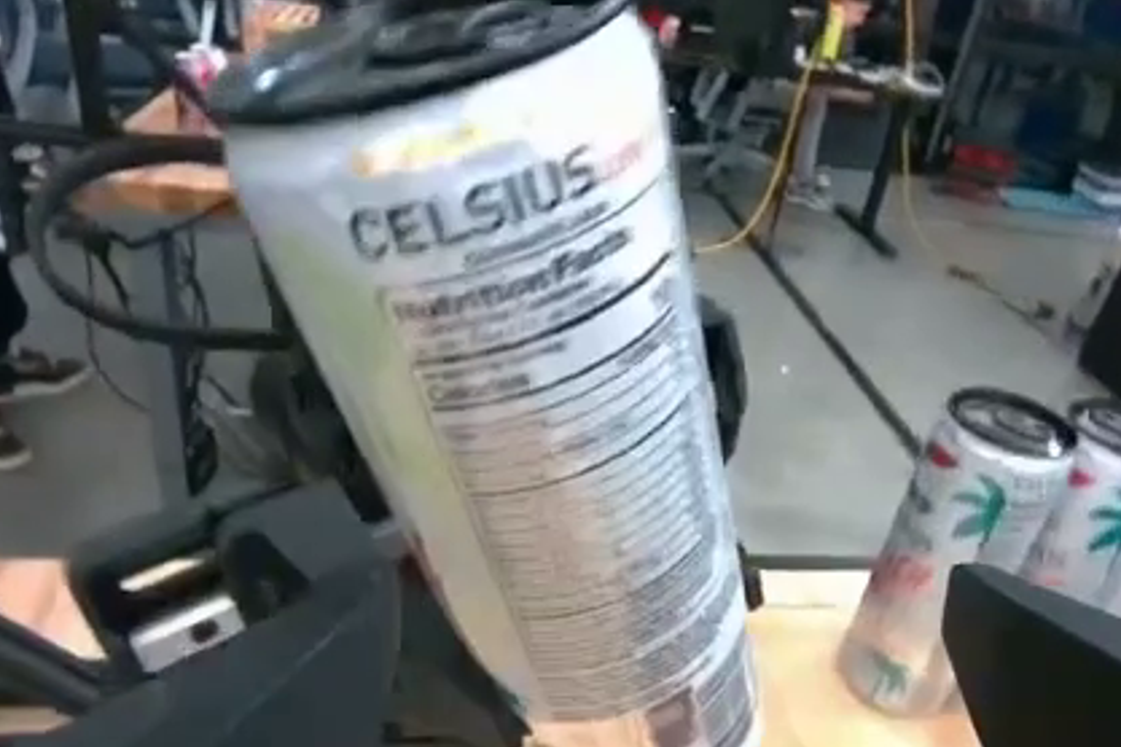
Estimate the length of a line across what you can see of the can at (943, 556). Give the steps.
Real span: about 16.0 cm
Edges: (866, 700), (1029, 400)
Span in pixels = sqrt((1029 - 866)^2 + (700 - 400)^2) = 341 px
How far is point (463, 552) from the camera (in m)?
0.131
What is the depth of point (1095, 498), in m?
0.362
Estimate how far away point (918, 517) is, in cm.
37.7
